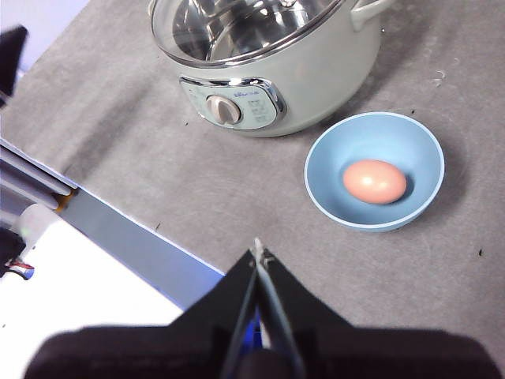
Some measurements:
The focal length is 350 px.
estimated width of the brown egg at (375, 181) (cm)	5.8
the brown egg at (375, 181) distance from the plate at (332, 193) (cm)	4.6
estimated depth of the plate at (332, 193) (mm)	360
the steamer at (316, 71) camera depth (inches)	13.7
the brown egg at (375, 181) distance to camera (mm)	332
